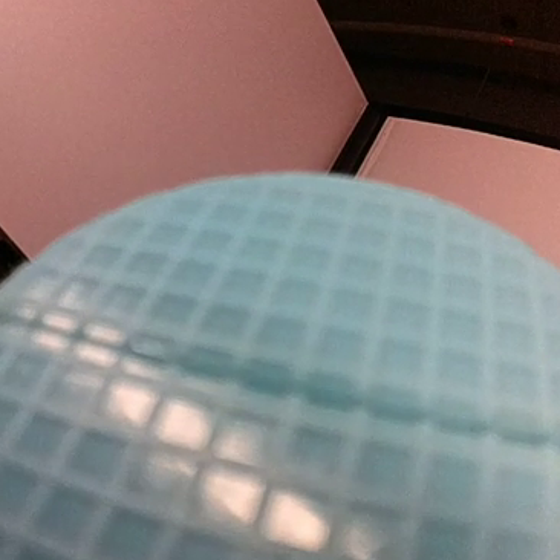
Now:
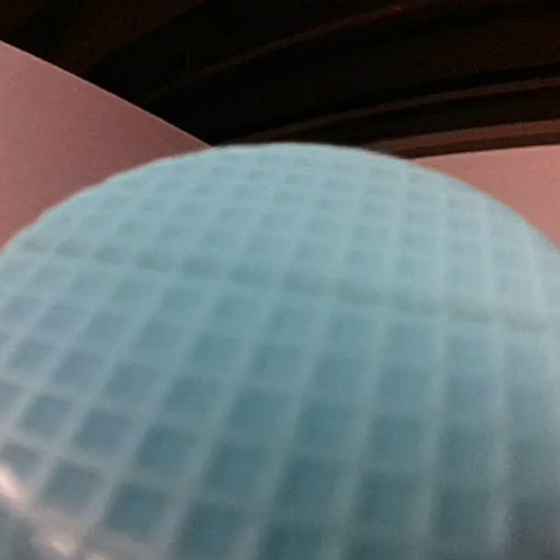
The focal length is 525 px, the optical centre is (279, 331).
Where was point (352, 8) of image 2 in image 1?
[458, 31]
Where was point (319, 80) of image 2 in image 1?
[393, 85]
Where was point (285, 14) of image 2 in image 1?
[391, 9]
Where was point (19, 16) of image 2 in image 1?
out of view
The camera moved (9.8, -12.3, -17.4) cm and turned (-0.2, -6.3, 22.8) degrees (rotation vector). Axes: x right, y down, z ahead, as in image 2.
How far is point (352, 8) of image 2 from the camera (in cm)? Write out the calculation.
Match in image 1: (458, 31)
Lens distortion: too large to triangulate
Depth by eye: about 224.8 cm
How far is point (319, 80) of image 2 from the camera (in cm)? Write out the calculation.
Match in image 1: (393, 85)
Lens distortion: too large to triangulate
Depth by eye: about 268.8 cm
